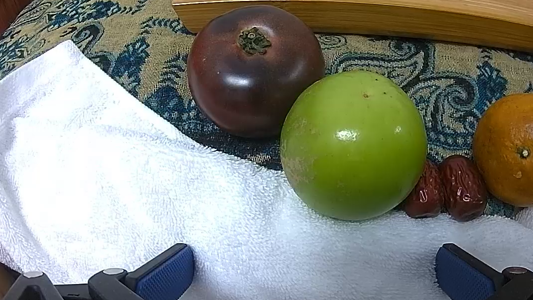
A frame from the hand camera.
If this photo were printed and then turned round through a half circle, which side would the green apple be on, left or right? Format: JSON
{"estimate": "left"}
If a visual-servo error is the dark purple fruit @ (x=255, y=71)'s pixel position minus the green apple's, does the x part of that error point left or right? Format: JSON
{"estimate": "left"}
Cropping away the half of the image with the part of the white towel @ (x=120, y=164), which half would be kept, left or right? Format: JSON
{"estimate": "right"}
If the picture were flipped upside down, would the dark purple fruit @ (x=255, y=71) be above the green apple? Format: JSON
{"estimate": "no"}
